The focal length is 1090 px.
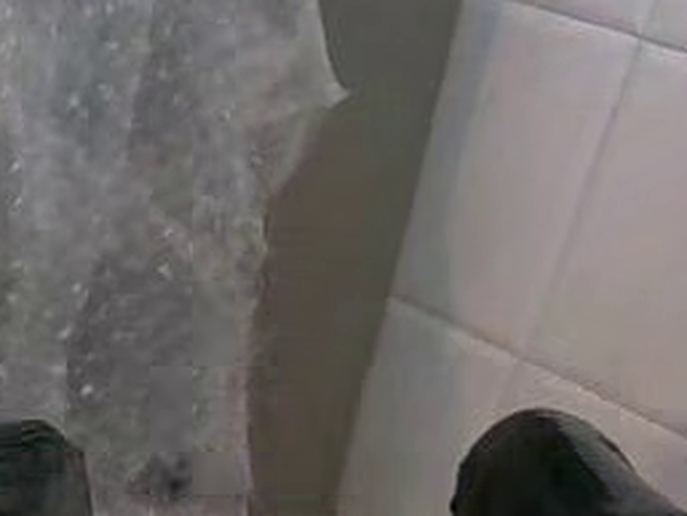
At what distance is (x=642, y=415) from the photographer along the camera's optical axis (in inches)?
29.75

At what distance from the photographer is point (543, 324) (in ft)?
2.550

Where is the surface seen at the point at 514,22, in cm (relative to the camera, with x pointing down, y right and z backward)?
(-15.0, 10.8, -75.2)

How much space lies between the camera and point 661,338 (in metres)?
0.739

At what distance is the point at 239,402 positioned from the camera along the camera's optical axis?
42.2cm

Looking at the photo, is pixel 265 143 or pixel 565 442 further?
pixel 265 143

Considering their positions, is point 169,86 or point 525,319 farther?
point 525,319

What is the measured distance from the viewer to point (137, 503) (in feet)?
1.150

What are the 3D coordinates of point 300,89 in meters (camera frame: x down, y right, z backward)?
(-0.067, -0.018, -0.450)

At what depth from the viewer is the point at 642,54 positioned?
717 mm

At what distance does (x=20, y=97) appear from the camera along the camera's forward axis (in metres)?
0.288

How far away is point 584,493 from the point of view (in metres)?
0.082

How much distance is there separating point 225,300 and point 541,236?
0.406 meters

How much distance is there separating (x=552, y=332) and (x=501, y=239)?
2.90 inches

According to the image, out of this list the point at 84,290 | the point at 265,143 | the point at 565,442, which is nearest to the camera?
the point at 565,442

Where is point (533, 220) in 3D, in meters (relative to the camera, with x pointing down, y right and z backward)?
(-0.023, 0.126, -0.769)

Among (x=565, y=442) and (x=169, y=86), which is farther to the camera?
(x=169, y=86)

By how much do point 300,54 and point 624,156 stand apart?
0.346 meters

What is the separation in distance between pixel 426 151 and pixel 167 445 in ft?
1.461

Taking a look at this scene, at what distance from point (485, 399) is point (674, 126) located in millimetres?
229

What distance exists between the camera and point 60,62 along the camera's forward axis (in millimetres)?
301

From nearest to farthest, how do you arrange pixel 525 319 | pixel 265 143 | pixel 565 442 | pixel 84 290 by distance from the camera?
1. pixel 565 442
2. pixel 84 290
3. pixel 265 143
4. pixel 525 319

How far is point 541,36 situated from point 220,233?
41.4 centimetres
